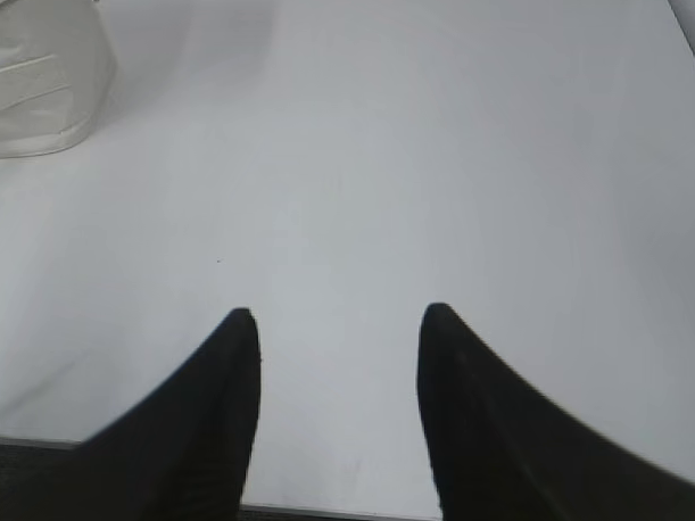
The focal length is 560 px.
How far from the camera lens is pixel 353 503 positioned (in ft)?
0.969

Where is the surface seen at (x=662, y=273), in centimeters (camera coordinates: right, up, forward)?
(20.7, -0.8, 37.1)

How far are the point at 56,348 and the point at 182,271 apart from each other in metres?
0.088

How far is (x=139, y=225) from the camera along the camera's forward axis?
40.3 cm

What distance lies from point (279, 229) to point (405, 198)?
9.6 centimetres

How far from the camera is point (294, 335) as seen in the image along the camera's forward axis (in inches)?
13.80

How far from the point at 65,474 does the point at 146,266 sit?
333 millimetres

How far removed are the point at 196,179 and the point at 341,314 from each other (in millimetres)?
164

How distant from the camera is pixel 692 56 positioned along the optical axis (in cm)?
50.3

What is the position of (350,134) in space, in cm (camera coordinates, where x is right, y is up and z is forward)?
(0.3, 10.3, 45.2)

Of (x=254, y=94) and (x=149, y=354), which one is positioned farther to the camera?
(x=254, y=94)

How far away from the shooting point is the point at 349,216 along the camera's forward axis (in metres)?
0.403

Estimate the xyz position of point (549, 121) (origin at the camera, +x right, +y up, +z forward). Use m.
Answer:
(0.166, 0.115, 0.456)

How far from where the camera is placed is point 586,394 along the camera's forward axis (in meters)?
0.325

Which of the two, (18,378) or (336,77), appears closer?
(18,378)

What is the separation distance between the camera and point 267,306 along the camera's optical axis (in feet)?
1.189

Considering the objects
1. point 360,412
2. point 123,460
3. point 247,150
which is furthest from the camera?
point 247,150

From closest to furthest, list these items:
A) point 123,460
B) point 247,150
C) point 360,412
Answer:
point 123,460
point 360,412
point 247,150

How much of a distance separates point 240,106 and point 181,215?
0.407ft

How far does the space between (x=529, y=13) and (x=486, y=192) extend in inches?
9.77

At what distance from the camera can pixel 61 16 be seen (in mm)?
364

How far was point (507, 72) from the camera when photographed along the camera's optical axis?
494mm

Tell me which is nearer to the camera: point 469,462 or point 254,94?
point 469,462
